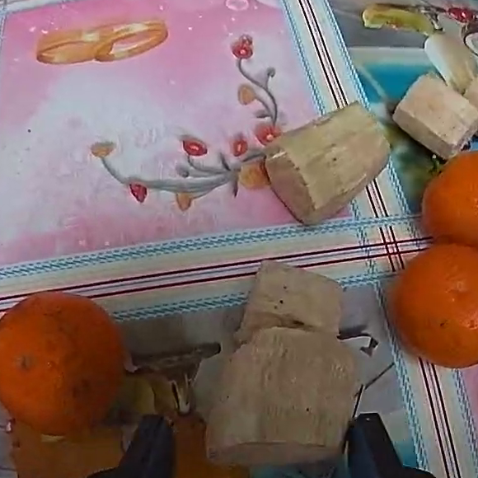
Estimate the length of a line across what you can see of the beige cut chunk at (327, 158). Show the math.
Real size ≈ 2.7 cm
Edges: (310, 123), (349, 202)
Apparent size = √((349 − 310)² + (202 − 123)²) = 88 px
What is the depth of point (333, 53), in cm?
19.3
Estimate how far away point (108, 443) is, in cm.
13.2
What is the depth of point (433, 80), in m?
0.164
